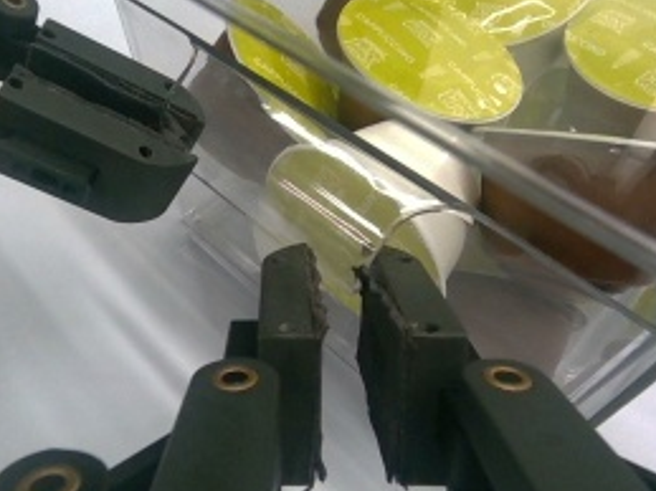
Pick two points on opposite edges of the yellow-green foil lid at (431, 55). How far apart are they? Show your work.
Actual span ≈ 5.1 cm
Edge pixels: (346, 5), (516, 105)
Span in pixels = √((516 - 346)² + (105 - 5)²) = 197 px
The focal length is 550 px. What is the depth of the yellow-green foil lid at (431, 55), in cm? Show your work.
Distance = focal length × actual span / span in pixels = 550 × 5.1 / 197 = 14.2 cm
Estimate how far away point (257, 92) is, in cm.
12.0
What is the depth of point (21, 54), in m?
0.12
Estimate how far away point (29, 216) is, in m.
0.23
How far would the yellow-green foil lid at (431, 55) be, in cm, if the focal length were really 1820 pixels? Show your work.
Distance = focal length × actual span / span in pixels = 1820 × 5.1 / 197 = 47.1 cm
